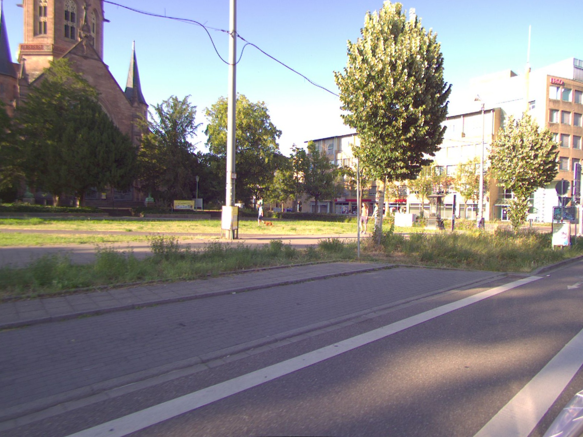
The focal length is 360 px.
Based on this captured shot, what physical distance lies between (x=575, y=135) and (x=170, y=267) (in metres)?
69.3

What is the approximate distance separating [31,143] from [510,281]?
4122 centimetres

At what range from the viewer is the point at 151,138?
141 feet

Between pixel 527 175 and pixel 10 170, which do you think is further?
pixel 10 170

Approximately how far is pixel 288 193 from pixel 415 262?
50.7 metres

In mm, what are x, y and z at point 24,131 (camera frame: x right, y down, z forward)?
(-27066, -8502, 36997)

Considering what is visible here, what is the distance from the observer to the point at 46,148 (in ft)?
107

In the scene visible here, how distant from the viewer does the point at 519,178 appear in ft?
67.7

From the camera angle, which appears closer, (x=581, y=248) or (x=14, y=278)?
(x=14, y=278)

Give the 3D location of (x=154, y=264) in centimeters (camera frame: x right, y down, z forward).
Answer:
(-308, 99, 820)

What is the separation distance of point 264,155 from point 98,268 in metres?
35.1

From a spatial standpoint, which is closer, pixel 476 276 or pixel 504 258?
pixel 476 276

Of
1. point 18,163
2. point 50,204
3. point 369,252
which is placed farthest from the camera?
point 50,204

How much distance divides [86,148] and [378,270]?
111ft

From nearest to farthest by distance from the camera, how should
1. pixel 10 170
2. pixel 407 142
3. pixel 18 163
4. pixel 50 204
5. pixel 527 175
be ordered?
pixel 407 142 → pixel 527 175 → pixel 18 163 → pixel 10 170 → pixel 50 204

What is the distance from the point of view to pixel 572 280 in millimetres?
8417

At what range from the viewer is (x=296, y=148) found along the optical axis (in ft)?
180

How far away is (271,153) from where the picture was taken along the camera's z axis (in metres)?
41.5

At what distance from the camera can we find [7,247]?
9826mm

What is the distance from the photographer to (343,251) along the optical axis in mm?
10953

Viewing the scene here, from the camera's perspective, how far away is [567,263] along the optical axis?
38.0 feet

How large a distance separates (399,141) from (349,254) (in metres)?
3.65

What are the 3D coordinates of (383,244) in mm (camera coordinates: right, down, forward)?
(3090, 855, 12114)
